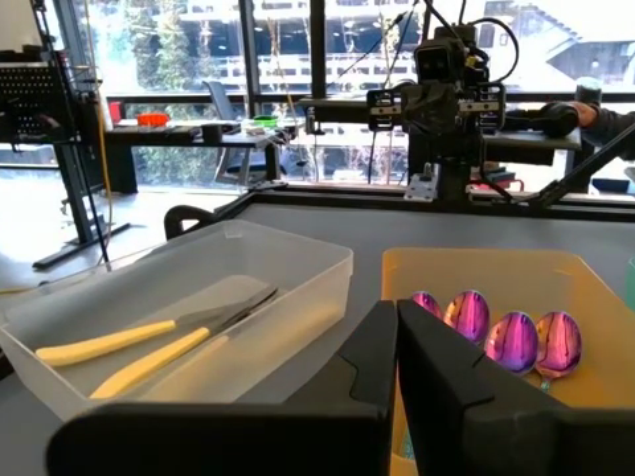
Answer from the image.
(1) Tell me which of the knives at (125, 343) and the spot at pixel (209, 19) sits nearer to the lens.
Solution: the knives at (125, 343)
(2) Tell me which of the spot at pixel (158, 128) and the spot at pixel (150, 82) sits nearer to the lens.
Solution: the spot at pixel (158, 128)
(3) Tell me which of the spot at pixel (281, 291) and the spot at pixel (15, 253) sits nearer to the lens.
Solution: the spot at pixel (281, 291)
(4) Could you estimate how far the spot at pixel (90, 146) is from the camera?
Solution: 2.31m
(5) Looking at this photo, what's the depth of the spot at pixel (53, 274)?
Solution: 2.58m
